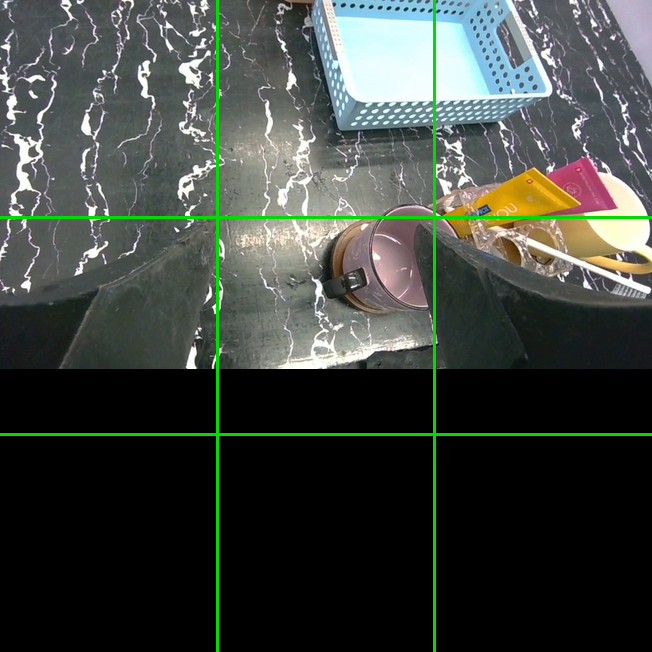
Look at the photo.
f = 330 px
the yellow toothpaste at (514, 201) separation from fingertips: 8 inches
